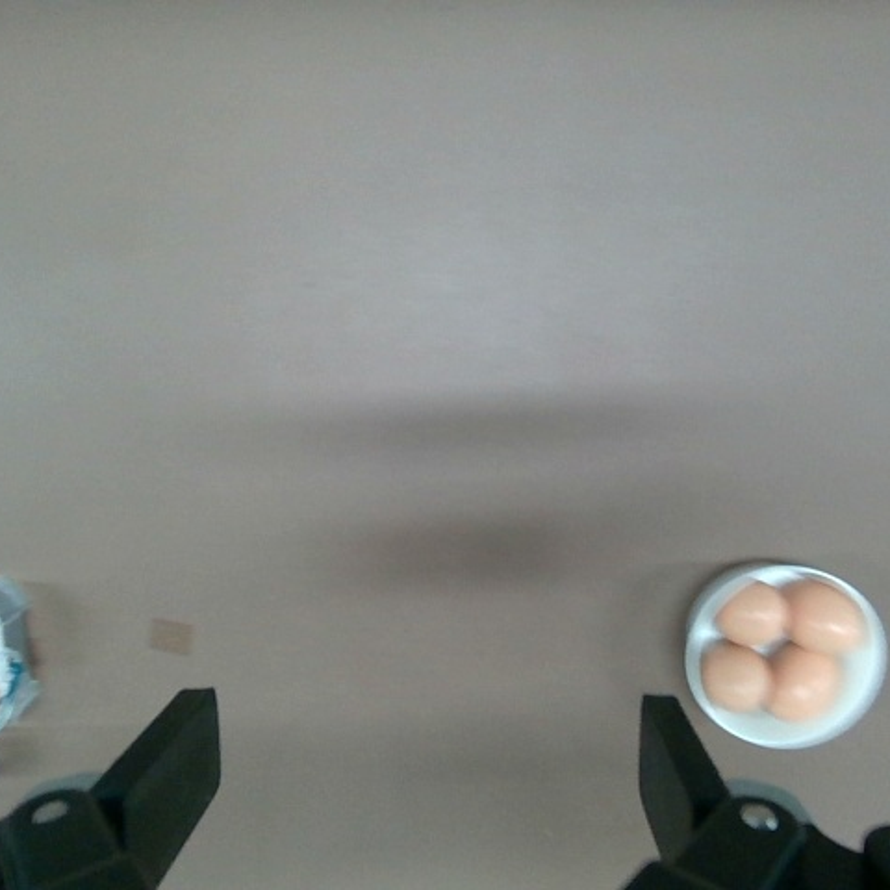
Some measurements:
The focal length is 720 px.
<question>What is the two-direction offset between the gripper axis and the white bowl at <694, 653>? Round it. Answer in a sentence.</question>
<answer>The alignment correction needed for the white bowl at <694, 653> in gripper coordinates is 15 cm to the right and 11 cm down.</answer>
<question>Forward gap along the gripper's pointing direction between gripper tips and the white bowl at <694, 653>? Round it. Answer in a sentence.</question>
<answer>Measured along the approach axis, the fingertips are short of the white bowl at <694, 653> by 28 cm.</answer>
